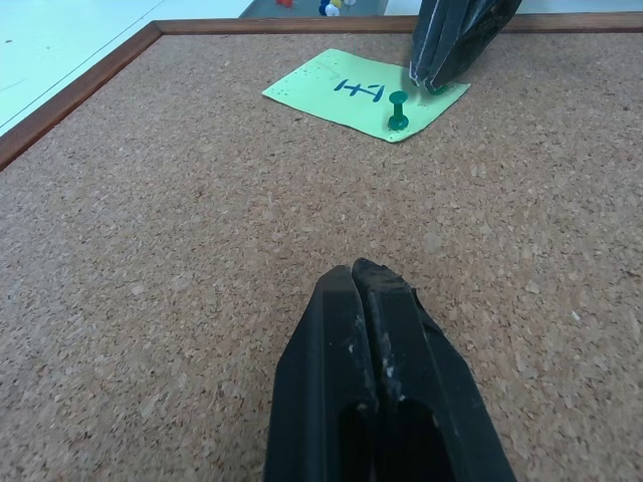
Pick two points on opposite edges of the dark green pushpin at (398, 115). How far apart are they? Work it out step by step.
Physical size ≈ 1.4 cm
Opposite edges: (398, 90), (398, 130)
Size in pixels = 130 − 90 = 40 px
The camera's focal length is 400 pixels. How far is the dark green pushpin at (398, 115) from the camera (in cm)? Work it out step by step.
Distance = focal length × physical size / size in pixels = 400 × 1.4 / 40 = 14.0 cm
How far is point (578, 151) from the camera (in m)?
0.131
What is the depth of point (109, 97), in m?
0.199
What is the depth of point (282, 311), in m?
0.105
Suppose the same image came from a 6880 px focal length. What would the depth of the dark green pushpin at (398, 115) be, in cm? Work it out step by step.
Distance = focal length × physical size / size in pixels = 6880 × 1.4 / 40 = 240.8 cm
